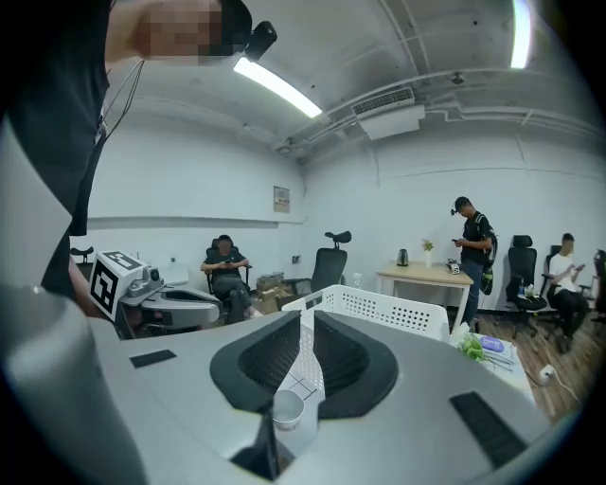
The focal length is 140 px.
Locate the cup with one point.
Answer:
(287, 409)

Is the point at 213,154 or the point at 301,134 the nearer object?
the point at 213,154

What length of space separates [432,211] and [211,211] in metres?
3.421

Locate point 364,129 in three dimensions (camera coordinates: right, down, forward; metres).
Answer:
(0.940, -1.770, 1.817)

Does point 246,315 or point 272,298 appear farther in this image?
point 272,298

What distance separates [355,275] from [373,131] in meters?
2.447

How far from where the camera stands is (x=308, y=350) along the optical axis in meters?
0.284

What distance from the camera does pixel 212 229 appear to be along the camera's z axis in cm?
214.8

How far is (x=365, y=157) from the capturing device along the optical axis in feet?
7.708

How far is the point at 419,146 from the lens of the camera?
168.9 cm

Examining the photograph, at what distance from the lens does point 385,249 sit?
7.310 ft

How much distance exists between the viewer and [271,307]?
217.9cm

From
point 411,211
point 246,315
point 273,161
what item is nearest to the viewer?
point 246,315

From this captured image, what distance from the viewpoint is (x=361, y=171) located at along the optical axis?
2.440 m

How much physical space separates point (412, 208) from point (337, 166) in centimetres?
169.2

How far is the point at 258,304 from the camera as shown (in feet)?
7.335

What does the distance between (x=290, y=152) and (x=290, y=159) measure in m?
0.294

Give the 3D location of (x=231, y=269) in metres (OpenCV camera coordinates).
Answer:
(-1.064, 0.402, 1.959)
